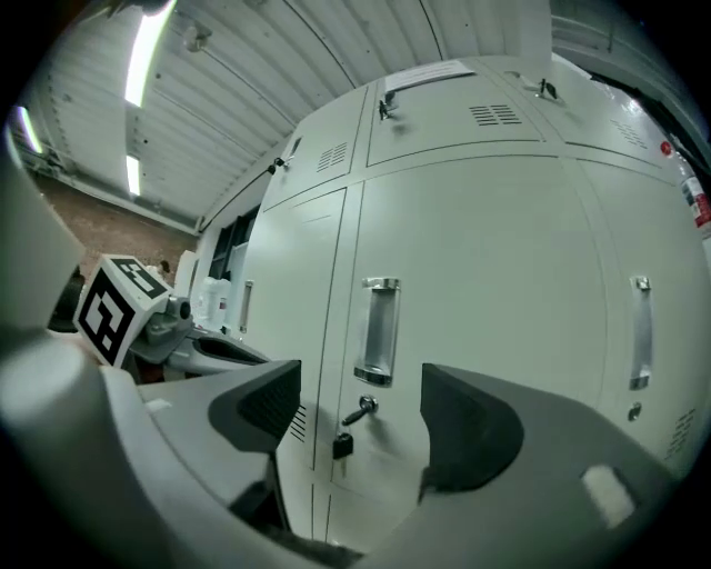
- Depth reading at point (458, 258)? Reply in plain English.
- Depth: 14.2 centimeters.
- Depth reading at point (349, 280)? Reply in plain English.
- Depth: 19.5 centimeters.
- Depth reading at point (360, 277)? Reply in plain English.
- Depth: 18.9 centimeters.
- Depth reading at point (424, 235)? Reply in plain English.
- Depth: 16.3 centimeters.
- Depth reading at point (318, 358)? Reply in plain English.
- Depth: 19.2 centimeters.
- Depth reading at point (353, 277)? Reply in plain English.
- Depth: 19.3 centimeters.
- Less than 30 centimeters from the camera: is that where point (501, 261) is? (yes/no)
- yes
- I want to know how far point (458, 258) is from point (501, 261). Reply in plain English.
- It comes to 4.0 centimeters.
